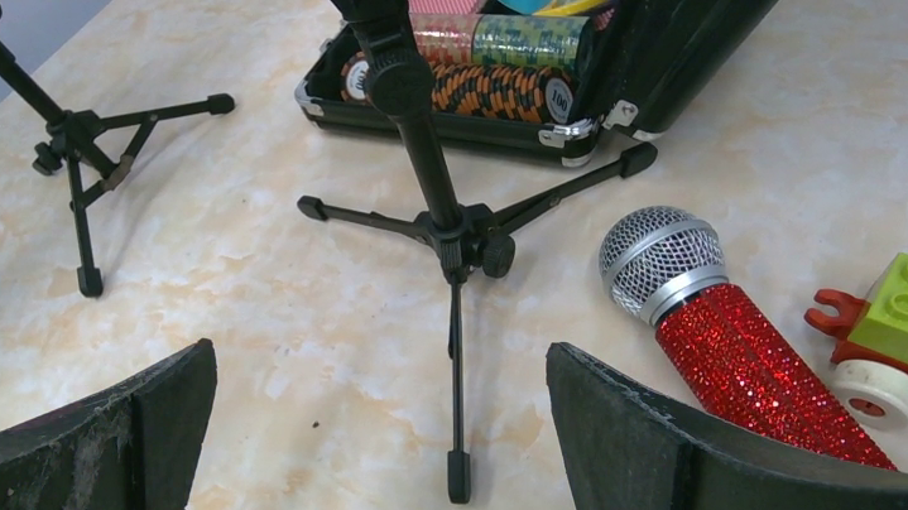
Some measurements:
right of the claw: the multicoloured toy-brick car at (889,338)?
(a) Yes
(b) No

a

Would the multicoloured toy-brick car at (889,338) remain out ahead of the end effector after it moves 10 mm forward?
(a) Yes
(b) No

a

